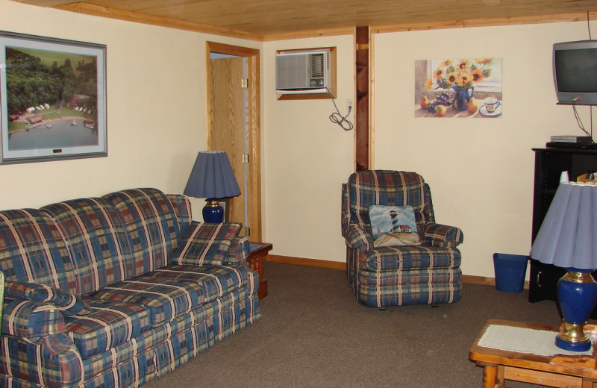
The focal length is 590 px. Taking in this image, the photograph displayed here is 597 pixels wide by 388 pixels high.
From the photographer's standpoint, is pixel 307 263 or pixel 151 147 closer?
pixel 151 147

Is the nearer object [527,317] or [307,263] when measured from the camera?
[527,317]

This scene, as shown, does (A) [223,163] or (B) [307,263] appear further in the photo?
(B) [307,263]

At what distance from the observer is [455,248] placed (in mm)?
4559

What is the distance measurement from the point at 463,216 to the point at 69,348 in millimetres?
3592

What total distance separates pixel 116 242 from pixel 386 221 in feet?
6.98

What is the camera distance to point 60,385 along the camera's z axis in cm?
278

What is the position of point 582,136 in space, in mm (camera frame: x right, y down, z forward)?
(2246, -457, 4695)

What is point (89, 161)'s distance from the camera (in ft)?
13.1

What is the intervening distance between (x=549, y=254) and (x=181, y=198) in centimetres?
265

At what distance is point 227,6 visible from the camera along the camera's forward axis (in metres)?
4.14

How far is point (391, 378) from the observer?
3336 millimetres

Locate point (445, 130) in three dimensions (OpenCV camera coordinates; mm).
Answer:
(1295, -563, 5242)

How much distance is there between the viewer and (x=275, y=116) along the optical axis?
5.87m

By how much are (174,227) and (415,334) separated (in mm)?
1824

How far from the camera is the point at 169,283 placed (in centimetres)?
359

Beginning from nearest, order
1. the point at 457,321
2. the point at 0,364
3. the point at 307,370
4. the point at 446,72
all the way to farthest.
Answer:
the point at 0,364
the point at 307,370
the point at 457,321
the point at 446,72

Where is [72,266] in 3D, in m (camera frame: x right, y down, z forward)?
(-1.30, 0.41, 3.40)

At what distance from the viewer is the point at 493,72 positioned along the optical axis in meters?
5.02

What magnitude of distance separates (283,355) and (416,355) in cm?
82

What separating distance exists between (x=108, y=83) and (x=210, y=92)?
4.03ft

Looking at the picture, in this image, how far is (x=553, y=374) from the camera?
109 inches

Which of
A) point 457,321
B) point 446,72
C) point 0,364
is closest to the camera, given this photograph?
point 0,364
